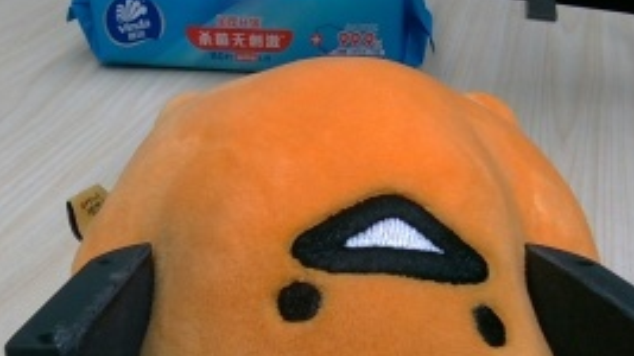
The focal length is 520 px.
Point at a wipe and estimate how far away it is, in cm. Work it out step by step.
Pixel: (222, 13)
Edge pixels: (70, 14), (428, 14)
Size in the image = 428 - 70 = 358 px
True size ≈ 20.6 cm
Depth = focal length × true size / size in the image = 520 × 20.6 / 358 = 29.9 cm
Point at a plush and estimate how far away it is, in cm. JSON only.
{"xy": [335, 191], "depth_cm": 8.1}
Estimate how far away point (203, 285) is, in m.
0.079
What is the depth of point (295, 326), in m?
0.074
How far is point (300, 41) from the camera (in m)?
0.292
